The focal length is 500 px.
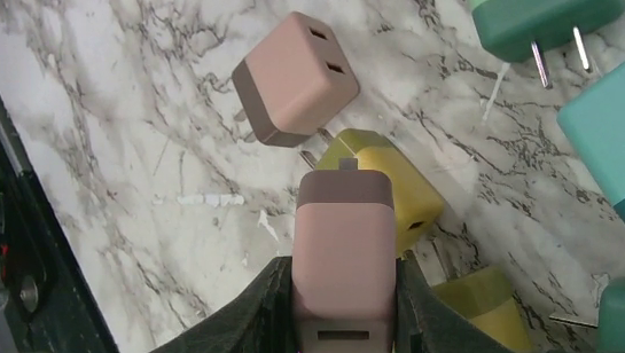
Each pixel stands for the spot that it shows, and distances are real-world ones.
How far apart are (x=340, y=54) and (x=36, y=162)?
0.335 metres

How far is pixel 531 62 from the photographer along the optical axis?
0.168m

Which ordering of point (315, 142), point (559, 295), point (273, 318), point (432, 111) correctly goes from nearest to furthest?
1. point (273, 318)
2. point (559, 295)
3. point (432, 111)
4. point (315, 142)

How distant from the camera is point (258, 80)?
22.1 cm

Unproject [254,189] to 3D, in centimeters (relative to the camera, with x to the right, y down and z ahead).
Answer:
(-3.0, 0.7, 26.3)

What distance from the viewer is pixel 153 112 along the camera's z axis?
325mm

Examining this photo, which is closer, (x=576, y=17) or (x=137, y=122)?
(x=576, y=17)

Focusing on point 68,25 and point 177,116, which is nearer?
point 177,116

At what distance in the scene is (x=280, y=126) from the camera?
21.5 centimetres

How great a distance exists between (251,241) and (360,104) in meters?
0.096

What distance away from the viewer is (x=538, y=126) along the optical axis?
0.166 meters

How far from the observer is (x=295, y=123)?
0.214 m

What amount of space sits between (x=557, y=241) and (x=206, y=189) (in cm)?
19.2

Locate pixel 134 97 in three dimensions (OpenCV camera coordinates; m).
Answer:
(-0.114, -0.051, 0.340)

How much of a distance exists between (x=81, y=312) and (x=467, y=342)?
14.76 inches

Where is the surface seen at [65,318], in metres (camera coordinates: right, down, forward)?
(-0.194, 0.112, 0.407)

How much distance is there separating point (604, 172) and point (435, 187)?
0.072 meters

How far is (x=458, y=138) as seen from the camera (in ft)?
0.612

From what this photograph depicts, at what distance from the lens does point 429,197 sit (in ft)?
0.603

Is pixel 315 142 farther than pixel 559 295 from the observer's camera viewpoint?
Yes

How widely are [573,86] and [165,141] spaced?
0.775ft

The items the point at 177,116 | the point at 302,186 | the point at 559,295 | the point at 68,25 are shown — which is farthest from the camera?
the point at 68,25

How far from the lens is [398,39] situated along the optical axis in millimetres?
205
